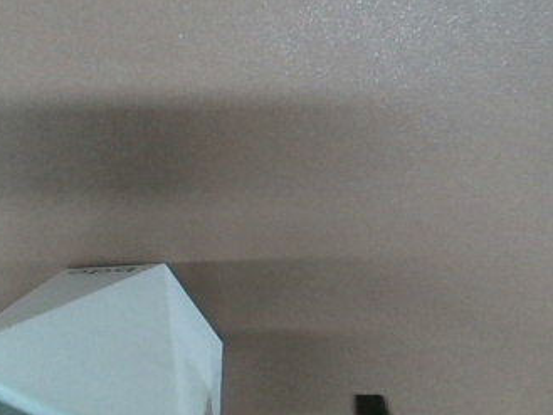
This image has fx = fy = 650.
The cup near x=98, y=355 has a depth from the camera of 14 centimeters.
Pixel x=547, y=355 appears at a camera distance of 21 centimeters.
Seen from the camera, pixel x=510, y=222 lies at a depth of 20 centimeters.
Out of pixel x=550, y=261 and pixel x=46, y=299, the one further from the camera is pixel x=550, y=261.
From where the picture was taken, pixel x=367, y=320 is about 21 centimeters away.
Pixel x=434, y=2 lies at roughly 19 centimeters from the camera.
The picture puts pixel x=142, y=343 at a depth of 16 centimeters.
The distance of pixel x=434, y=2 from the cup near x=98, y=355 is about 13 centimeters.
